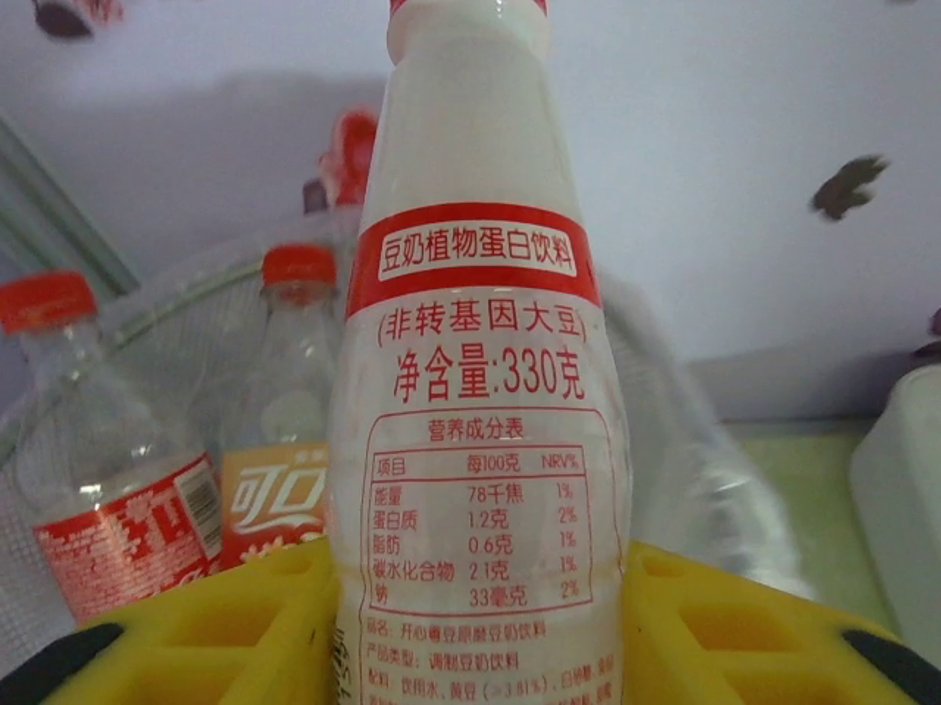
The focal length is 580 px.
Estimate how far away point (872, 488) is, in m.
0.39
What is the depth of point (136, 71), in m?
0.29
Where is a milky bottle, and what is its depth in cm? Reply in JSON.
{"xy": [478, 442], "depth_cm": 7.2}
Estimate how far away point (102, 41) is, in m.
0.28
